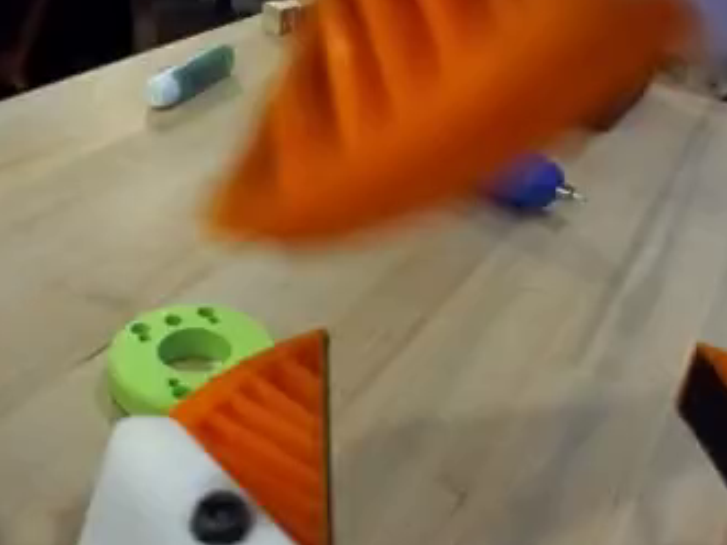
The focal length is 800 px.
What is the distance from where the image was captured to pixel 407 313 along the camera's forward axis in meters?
0.50

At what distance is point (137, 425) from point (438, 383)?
0.32 m

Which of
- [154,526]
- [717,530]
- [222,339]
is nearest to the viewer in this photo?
[154,526]

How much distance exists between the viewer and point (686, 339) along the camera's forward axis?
51.4 centimetres

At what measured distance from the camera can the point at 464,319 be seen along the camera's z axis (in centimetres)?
50.3

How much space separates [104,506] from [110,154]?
1.815 feet

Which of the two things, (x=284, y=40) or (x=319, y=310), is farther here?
(x=284, y=40)

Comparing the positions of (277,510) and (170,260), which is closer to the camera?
(277,510)

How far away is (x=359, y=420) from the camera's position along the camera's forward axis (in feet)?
1.36

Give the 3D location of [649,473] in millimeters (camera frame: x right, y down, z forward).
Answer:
(144, 102, 407)

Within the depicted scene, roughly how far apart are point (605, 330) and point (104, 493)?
42.9 centimetres

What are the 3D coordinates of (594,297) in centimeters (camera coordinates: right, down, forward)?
(15.4, 1.8, 54.4)

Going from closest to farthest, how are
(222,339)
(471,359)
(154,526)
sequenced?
(154,526)
(222,339)
(471,359)

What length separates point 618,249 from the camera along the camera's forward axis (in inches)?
23.83

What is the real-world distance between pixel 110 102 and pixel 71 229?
231 millimetres

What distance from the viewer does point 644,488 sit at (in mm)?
397

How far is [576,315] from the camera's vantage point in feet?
1.72

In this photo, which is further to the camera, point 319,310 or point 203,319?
point 319,310

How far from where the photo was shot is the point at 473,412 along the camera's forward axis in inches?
16.98

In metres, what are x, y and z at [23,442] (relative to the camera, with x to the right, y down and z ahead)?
(-0.164, 0.082, 0.372)

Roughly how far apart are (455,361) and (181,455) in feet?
1.11

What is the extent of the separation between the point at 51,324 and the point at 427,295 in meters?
0.23

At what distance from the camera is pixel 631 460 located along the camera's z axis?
415mm
